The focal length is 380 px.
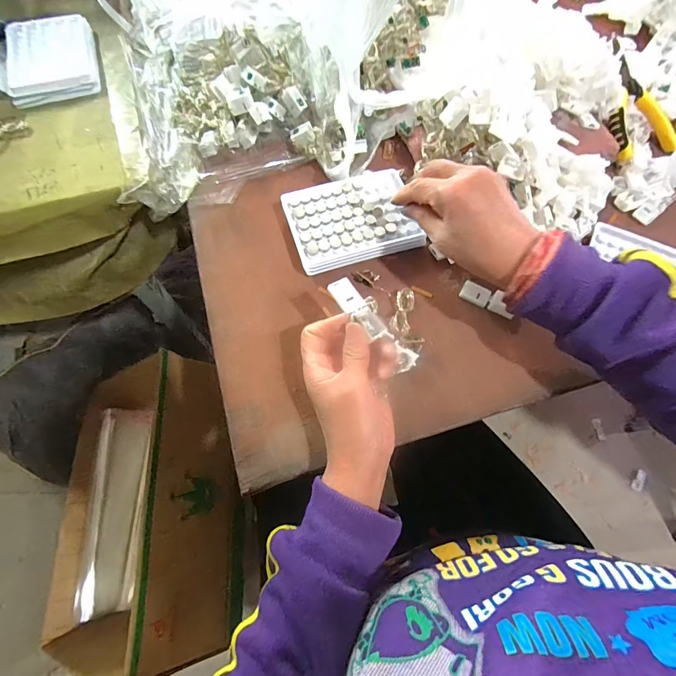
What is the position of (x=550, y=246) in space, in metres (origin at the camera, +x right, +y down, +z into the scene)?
(0.153, -0.066, 0.272)

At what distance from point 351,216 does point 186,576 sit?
0.527 m

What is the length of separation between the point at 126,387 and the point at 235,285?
0.517m

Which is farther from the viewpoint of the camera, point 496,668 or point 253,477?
point 253,477

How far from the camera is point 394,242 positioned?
38.3 cm

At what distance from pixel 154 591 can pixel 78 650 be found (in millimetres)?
297

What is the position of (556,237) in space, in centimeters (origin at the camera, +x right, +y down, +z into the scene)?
(16.0, -7.4, 27.8)

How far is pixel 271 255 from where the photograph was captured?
0.393 m

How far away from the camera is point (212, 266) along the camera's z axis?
0.385 metres

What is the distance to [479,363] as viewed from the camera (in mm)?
349

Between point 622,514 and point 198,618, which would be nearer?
point 198,618

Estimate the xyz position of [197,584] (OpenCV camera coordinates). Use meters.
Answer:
(-0.200, 0.350, 0.530)

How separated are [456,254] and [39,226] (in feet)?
1.341

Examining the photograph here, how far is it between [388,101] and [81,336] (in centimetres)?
71.6

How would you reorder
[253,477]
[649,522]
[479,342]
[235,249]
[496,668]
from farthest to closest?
[649,522]
[235,249]
[479,342]
[253,477]
[496,668]

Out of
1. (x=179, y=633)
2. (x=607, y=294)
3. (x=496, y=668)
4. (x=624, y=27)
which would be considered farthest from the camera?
(x=624, y=27)

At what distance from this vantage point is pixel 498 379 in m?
0.344

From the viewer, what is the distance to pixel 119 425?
741mm

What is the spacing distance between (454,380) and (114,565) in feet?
2.398

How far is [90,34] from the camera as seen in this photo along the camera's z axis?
1.550 feet

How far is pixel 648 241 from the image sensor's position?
394mm

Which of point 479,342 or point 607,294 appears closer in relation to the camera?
point 607,294

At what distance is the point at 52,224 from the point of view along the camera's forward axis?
38.3cm
